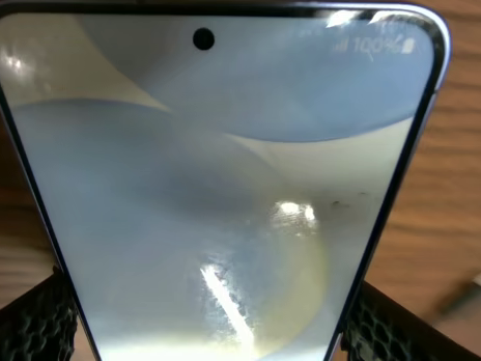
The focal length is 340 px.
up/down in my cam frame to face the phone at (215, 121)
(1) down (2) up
2
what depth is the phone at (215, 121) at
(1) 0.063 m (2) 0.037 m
1
